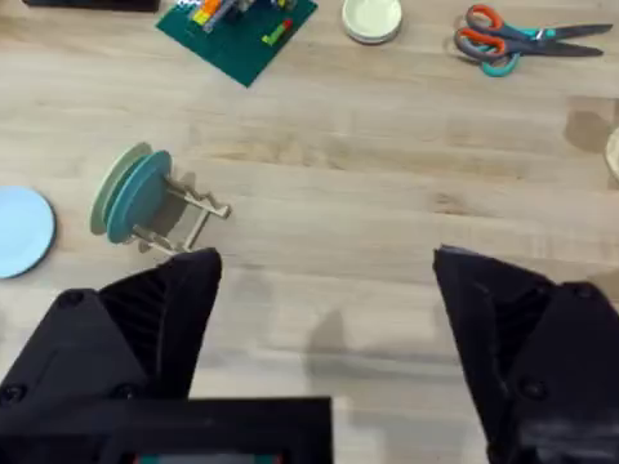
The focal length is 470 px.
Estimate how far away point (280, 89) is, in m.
0.63
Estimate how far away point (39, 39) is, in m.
0.64
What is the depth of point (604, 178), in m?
0.60
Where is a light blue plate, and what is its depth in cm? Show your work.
Pixel: (4, 230)
Edges: (4, 187), (4, 277)
Apparent size = 277 - 187 = 90 px
Actual size ≈ 11.4 cm
Distance = focal length × actual size / apparent size = 470 × 11.4 / 90 = 59.5 cm
